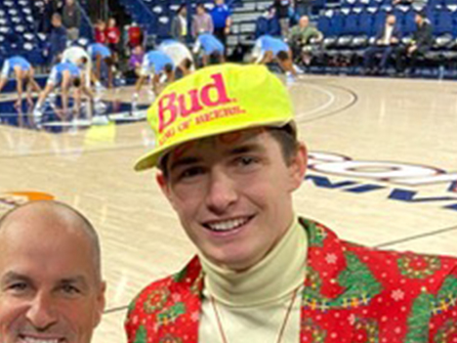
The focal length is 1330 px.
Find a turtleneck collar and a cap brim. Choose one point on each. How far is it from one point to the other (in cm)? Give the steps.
Turtleneck collar: pixel (262, 274), depth: about 160.6 cm
Cap brim: pixel (163, 150), depth: about 159.5 cm
Difference across the image: about 19.0 cm
Depth difference = 160.6 - 159.5 = 1.1 cm
Straight-line distance = sqrt(difference across the image^2 + depth difference^2) = sqrt(19.0^2 + 1.1^2) = 19.0 cm
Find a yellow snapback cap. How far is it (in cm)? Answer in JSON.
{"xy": [215, 107], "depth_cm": 157.0}
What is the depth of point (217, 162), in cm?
160.5
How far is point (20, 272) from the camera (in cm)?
167.8
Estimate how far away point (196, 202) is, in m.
1.62
